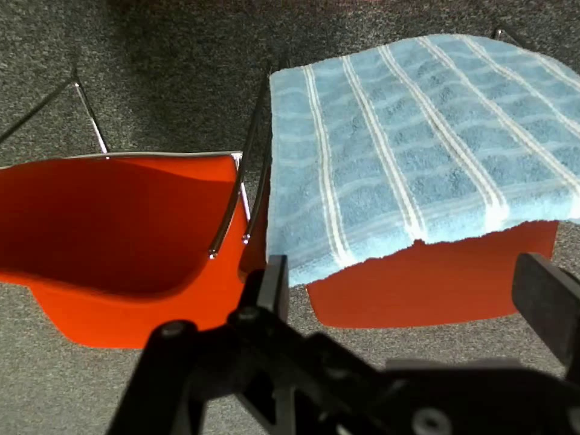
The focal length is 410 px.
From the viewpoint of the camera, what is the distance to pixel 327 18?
2.992 ft

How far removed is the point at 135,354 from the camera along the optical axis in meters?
1.672

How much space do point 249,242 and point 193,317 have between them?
0.458 metres

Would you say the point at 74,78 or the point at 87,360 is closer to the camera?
the point at 74,78

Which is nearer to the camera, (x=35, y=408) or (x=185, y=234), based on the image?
(x=185, y=234)

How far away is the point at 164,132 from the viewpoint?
3.602 feet

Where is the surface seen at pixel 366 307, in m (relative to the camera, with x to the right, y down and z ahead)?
(0.149, 0.174, 0.796)

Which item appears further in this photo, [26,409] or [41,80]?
[26,409]

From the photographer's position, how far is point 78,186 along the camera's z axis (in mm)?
533

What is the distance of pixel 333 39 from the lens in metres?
0.937

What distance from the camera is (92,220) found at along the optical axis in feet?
1.568

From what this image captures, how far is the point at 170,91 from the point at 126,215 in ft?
2.053

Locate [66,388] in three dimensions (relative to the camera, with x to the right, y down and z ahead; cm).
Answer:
(-94.8, 72.7, 183.0)

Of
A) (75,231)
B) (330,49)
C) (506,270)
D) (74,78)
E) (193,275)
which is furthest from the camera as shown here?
(74,78)

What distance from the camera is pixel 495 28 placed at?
0.892 m

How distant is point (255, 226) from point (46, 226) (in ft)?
0.707

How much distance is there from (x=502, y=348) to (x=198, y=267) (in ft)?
4.985

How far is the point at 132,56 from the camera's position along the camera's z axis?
991 millimetres

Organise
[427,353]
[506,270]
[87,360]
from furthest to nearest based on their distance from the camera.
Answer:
[87,360] → [427,353] → [506,270]

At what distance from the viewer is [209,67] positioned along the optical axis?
0.993 m

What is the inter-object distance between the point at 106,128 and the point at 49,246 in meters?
0.782

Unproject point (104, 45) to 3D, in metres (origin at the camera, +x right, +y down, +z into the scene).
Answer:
(-0.424, -0.397, 0.981)

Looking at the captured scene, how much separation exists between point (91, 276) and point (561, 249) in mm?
1349
